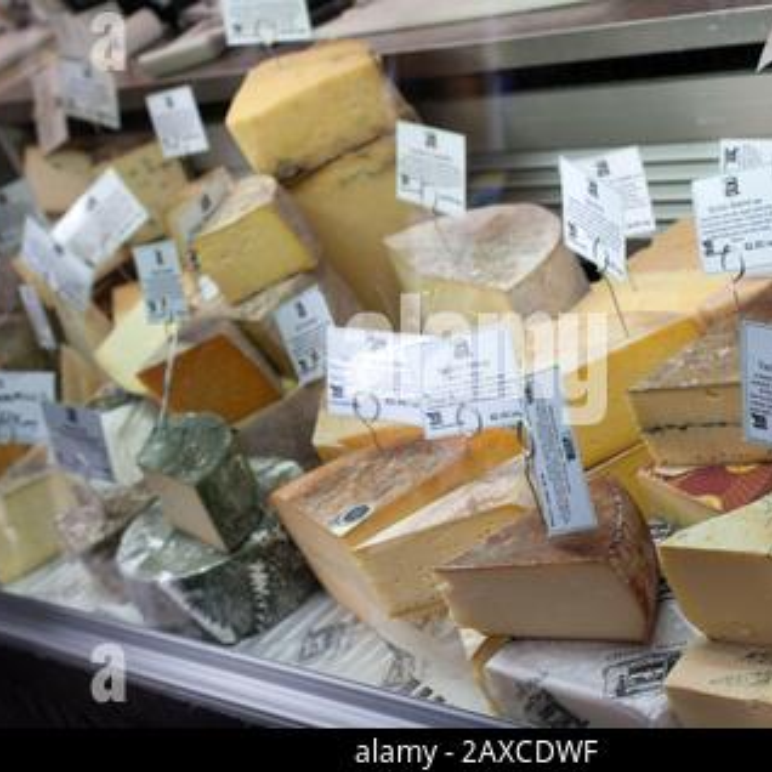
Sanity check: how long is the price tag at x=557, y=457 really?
Roughly 3.6 in.
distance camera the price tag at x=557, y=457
Roughly 46.9 in.
